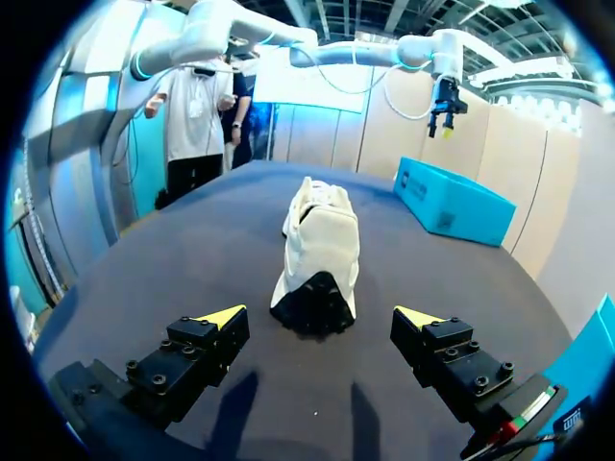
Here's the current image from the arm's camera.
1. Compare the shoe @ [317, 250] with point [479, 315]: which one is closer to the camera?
The shoe @ [317, 250]
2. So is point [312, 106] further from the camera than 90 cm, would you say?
Yes
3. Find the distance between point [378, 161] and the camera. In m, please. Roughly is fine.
1.94 m
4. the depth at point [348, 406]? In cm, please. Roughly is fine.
12 cm
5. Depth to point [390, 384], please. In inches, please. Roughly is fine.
6 in
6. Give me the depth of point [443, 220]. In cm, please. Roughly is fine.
42 cm
